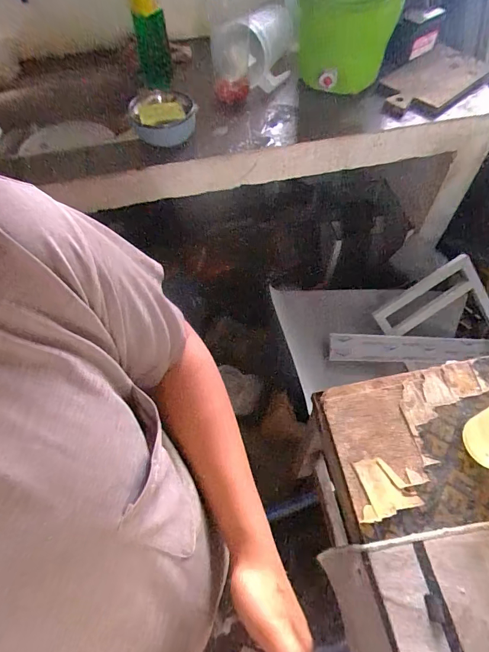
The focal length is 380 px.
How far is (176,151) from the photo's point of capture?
871 millimetres

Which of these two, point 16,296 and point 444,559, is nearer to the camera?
point 16,296

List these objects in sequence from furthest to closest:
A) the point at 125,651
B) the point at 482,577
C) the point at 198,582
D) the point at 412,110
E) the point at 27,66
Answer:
the point at 27,66 > the point at 412,110 > the point at 482,577 > the point at 198,582 > the point at 125,651

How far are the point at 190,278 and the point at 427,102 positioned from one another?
788mm

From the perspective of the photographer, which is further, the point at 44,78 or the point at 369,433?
the point at 44,78

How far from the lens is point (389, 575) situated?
1.578 feet

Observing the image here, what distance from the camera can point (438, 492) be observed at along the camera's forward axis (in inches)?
20.99

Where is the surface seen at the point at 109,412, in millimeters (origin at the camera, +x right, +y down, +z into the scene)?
(-85, 54, 238)

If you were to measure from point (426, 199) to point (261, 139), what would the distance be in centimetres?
55.2

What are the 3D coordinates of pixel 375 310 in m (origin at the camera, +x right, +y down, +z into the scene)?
(0.384, -0.044, 1.121)

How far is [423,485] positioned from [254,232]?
789mm

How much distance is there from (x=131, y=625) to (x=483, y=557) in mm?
460

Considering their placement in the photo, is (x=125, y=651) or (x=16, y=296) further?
(x=125, y=651)

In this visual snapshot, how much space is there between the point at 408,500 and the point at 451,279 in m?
0.807

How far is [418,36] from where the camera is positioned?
1.022m

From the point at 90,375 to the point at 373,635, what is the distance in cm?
68.3

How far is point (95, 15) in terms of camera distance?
35.69 inches

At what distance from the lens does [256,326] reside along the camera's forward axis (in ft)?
4.094

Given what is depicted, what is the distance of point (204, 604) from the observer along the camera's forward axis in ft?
1.093

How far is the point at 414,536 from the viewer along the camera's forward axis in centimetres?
50.4

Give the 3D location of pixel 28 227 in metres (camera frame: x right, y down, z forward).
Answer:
(-0.114, -0.052, 0.202)

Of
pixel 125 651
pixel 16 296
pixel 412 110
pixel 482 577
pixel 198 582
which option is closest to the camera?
pixel 16 296

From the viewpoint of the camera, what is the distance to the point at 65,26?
97.0 cm
